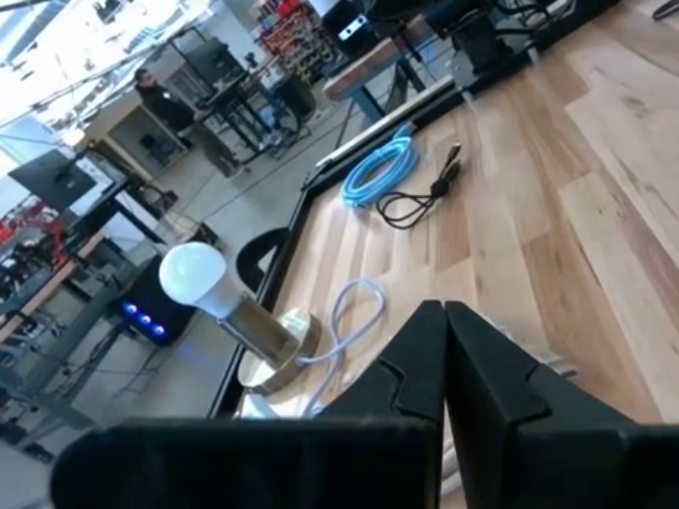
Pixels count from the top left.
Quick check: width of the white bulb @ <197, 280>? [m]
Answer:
About 0.053 metres across.
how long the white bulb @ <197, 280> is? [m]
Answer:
0.075 metres, roughly.
